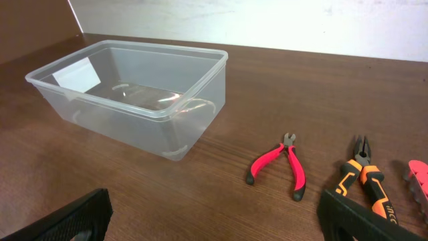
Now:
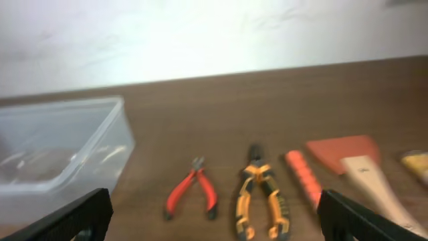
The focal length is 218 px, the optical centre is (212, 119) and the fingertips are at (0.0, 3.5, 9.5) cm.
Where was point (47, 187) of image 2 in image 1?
[155, 115]
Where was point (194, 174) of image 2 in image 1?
[284, 149]
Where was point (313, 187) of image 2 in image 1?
out of view
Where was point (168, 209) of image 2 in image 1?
[252, 174]
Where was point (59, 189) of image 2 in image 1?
[162, 120]
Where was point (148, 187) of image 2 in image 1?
[232, 146]
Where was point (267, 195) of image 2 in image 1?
[372, 200]
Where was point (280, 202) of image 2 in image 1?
[388, 213]
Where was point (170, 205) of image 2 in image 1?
[254, 171]
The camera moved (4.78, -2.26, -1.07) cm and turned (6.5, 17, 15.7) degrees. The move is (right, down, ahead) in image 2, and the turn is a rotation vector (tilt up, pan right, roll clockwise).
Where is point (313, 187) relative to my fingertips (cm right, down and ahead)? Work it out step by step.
In image 1: out of view, so can't triangulate
Estimated depth ≈ 26.7 cm
Right of the camera ≈ 12.6 cm
Down from the camera ≈ 8.3 cm
From the fingertips = (right, down, depth) − fingertips = (12.6, 8.3, 26.7) − (0.0, 3.5, 9.5) = (12.6, 4.8, 17.2) cm
Would closing now pinch that exact spot? no
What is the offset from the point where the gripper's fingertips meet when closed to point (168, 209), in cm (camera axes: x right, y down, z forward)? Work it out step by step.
In image 1: (252, 174)
Lens distortion: small
With the camera's turn undone = (252, 174) rotated by (-6.5, -17, -15.7) degrees = (205, 195)
Parallax in x = 205 − 168 = 37 px
Pixels from centre = 205 − 212 = -7 px
Depth = (focal length × move right − pixels from centre × move ahead) / parallax = (218 × 4.78 − (-7) × (-1.07)) / 37 = (1042.04 − 7.49) / 37 = 1034.55 / 37 = 28.0 cm
Right of the camera = (x − centre x) × depth / focal length = (168 − 212) × 28.0 / 218 = -5.7 cm
Down from the camera = (y − centre y) × depth / focal length = (209 − 119) × 28.0 / 218 = 11.6 cm
From the fingertips = (right, down, depth) − fingertips = (-5.7, 11.6, 28.0) − (0.0, 3.5, 9.5) = (-5.7, 8.1, 18.5) cm
Would closing now pinch that exact spot? no
